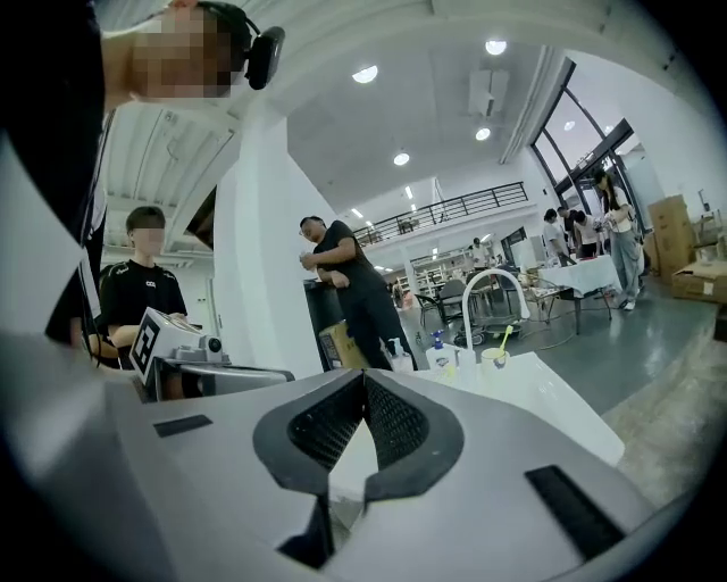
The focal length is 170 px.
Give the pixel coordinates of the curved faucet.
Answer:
(468, 308)

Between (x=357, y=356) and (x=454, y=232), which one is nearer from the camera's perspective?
(x=357, y=356)

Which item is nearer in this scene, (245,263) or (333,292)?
(245,263)

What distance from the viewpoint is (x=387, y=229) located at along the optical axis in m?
7.13

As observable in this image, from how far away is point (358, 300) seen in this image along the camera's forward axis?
112.2 cm

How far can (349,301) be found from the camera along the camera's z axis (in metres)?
1.15

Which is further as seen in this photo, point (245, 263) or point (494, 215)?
point (494, 215)

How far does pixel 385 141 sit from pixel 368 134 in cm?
65.8

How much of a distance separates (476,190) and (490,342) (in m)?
6.45

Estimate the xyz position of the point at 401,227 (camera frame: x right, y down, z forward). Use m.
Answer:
(1.461, -2.498, 6.909)

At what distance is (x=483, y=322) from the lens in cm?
235.9

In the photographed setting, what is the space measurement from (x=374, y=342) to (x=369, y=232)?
6.82 metres

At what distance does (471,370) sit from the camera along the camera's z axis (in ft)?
1.56

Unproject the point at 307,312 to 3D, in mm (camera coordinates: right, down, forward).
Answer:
(-307, 126, 859)

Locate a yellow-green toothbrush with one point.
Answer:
[502, 338]

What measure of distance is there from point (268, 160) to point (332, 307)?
111.1cm

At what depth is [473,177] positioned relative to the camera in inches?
214.96

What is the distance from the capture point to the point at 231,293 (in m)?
1.30

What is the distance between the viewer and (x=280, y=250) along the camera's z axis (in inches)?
29.95
